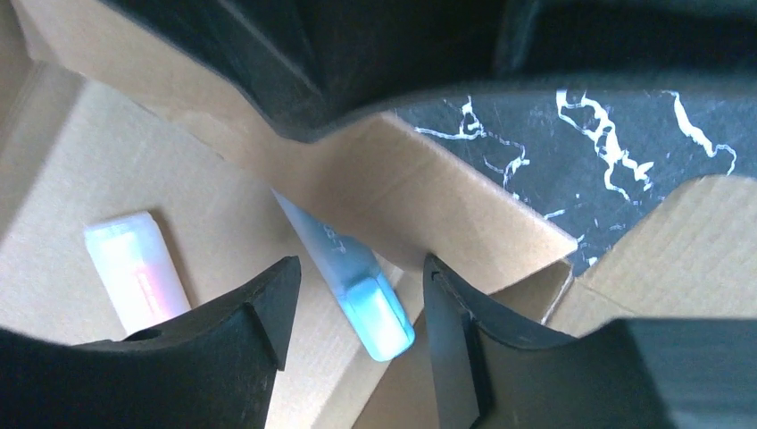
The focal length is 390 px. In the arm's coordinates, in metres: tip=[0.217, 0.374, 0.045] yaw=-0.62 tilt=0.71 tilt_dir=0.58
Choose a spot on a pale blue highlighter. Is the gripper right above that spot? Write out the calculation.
Pale blue highlighter: pixel (343, 256)
Where the gripper would land: (350, 254)
Error right in the picture ≈ -0.003 m
Error up in the picture ≈ -0.001 m
Picture right, in the arm's axes = (cos(yaw), sin(yaw)) = (cos(-0.62), sin(-0.62)) = (0.814, -0.581)
Picture up, in the arm's axes = (-sin(yaw), cos(yaw)) = (0.581, 0.814)
Move = error right × picture right + error up × picture up = -0.003 × (0.814, -0.581) + (-0.001) × (0.581, 0.814) = (-0.003, 0.001) m
Target = tip + move = (0.217, 0.374) + (-0.003, 0.001) = (0.214, 0.375) m
Distance to move = √((-0.003)² + 0.001²) = 0.003 m
Lined up (within 0.02 m)? 0.003 < 0.02, so yes
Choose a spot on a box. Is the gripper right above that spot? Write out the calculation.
Box: pixel (101, 161)
Where the gripper would land: (350, 254)
Error right in the picture ≈ -0.090 m
Error up in the picture ≈ 0.040 m
Picture right, in the arm's axes = (cos(yaw), sin(yaw)) = (cos(-0.62), sin(-0.62)) = (0.814, -0.581)
Picture up, in the arm's axes = (-sin(yaw), cos(yaw)) = (0.581, 0.814)
Move = error right × picture right + error up × picture up = -0.090 × (0.814, -0.581) + 0.040 × (0.581, 0.814) = (-0.050, 0.085) m
Target = tip + move = (0.217, 0.374) + (-0.050, 0.085) = (0.167, 0.459) m
Distance to move = √((-0.050)² + 0.085²) = 0.099 m
Lined up (within 0.02 m)? 0.099 ≥ 0.02, so no
